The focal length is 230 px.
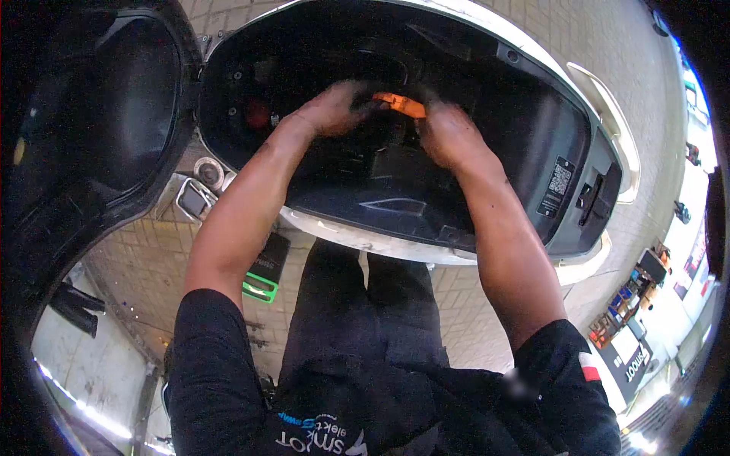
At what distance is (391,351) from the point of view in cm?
38.8

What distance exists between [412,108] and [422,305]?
1.457 feet

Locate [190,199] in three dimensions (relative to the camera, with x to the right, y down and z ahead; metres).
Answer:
(-0.902, -0.135, 0.940)

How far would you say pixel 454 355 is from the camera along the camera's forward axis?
2.213 m

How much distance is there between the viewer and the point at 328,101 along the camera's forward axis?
27.5 cm

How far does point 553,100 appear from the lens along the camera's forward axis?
190mm

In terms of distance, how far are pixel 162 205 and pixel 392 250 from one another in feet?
4.218

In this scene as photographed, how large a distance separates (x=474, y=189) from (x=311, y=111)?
0.723 feet

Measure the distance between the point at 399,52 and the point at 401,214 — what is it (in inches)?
10.56

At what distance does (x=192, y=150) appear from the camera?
81.9 cm

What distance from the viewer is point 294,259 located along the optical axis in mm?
1386

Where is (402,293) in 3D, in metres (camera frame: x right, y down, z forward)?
(0.090, 0.168, 0.561)

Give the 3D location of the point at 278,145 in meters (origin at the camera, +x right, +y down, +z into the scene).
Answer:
(-0.108, -0.098, 0.262)

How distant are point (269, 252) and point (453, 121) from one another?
2.814 ft

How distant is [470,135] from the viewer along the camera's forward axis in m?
0.236

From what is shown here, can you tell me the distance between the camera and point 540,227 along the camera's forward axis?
25.5 cm

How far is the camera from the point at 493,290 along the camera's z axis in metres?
0.238
